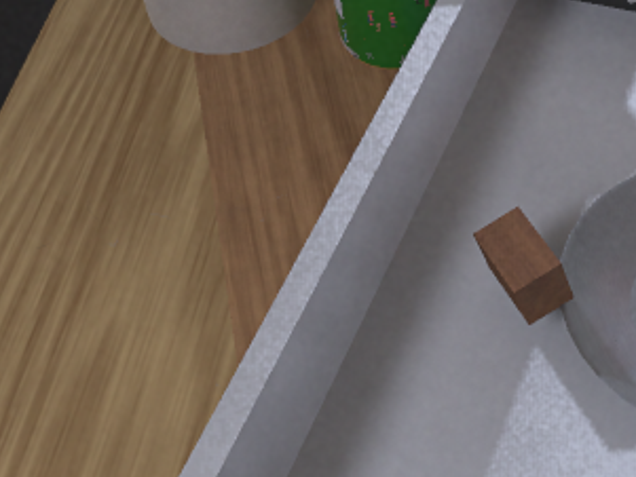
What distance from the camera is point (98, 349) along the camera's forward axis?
0.53m

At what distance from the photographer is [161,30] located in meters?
0.66

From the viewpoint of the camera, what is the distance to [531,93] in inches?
23.48

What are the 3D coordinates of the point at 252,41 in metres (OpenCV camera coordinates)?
(-0.038, -0.116, 0.645)

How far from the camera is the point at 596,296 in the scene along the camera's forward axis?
1.632 ft

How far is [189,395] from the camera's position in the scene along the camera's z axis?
512mm

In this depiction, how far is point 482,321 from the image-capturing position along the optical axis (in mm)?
512

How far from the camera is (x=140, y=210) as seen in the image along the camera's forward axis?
58.5 cm

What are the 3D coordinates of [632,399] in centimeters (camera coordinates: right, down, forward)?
(13.2, 6.8, 45.4)

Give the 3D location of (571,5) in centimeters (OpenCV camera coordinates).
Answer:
(14.8, -13.7, 63.5)

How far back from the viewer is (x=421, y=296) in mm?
525

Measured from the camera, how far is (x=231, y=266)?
554mm
